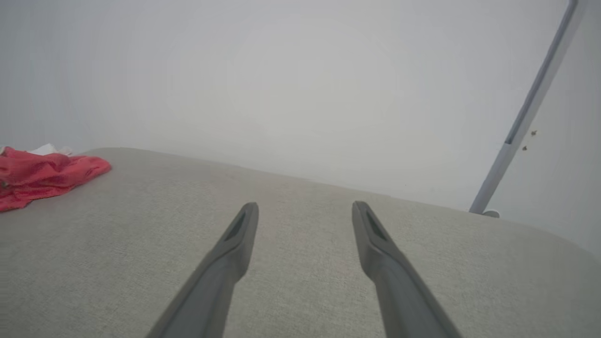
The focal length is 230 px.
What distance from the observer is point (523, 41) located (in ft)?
1.339

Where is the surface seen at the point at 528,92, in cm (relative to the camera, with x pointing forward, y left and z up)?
(43.8, -45.1, 15.0)

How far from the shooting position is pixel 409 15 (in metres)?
0.440

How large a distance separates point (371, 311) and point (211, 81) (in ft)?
2.005

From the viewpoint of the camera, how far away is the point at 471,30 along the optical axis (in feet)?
1.396

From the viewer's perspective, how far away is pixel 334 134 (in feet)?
1.930

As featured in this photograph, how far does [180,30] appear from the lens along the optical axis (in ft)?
1.857

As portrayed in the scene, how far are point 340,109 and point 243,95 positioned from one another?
0.252 meters

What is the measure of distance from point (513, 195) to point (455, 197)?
0.158m

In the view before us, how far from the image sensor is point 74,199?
0.368m

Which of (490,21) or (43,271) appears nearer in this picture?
(43,271)

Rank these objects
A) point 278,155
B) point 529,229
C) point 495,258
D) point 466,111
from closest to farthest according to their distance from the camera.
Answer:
point 495,258
point 529,229
point 466,111
point 278,155

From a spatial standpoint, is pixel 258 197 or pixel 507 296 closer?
pixel 507 296

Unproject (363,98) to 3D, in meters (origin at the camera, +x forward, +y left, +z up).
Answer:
(0.532, -0.145, 0.159)

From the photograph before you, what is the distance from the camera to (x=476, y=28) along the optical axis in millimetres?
421

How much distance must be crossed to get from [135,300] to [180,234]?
0.090 metres

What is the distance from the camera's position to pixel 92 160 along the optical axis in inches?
17.25

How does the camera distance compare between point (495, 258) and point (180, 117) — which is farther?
point (180, 117)

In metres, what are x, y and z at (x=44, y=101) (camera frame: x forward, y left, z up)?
(0.803, 0.936, 0.247)

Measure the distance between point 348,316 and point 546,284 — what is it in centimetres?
26.7

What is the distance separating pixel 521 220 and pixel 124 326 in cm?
85.4

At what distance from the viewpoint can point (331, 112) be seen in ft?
1.853

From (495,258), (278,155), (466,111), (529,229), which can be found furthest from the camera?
(278,155)
